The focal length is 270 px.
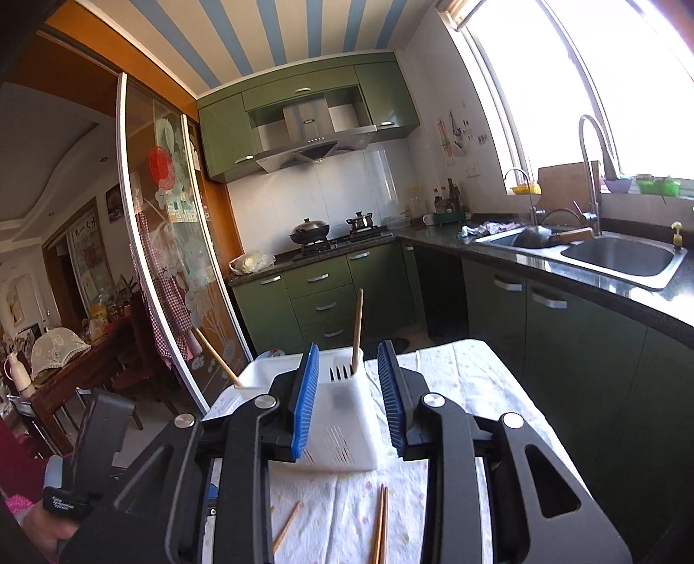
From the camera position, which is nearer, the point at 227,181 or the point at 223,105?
the point at 223,105

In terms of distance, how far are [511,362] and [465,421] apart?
917mm

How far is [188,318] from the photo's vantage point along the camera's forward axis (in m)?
1.247

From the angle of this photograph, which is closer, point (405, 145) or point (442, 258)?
point (442, 258)

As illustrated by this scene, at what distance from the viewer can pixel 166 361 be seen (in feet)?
4.311

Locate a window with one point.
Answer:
(607, 82)

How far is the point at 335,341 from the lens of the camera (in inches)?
79.92

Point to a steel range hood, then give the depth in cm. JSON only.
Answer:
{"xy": [312, 143], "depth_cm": 175.7}

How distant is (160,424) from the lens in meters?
1.474

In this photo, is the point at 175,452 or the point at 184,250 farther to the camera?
the point at 184,250

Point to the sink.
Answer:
[620,256]

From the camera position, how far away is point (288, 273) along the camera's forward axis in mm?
1863

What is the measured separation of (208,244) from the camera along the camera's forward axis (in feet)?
5.487

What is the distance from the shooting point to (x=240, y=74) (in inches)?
60.08

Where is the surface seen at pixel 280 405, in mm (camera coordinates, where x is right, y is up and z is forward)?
(-21, -38, 78)

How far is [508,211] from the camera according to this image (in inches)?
52.25

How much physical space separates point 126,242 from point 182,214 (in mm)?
1593

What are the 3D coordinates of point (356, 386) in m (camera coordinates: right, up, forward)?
(0.011, -0.095, 0.242)

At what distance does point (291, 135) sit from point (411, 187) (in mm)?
1186

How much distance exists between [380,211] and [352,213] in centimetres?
26.2
